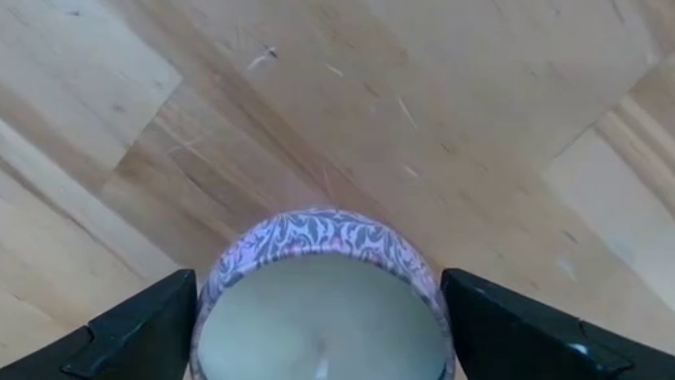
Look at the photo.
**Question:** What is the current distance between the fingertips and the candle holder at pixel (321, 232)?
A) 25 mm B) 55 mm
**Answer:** A) 25 mm

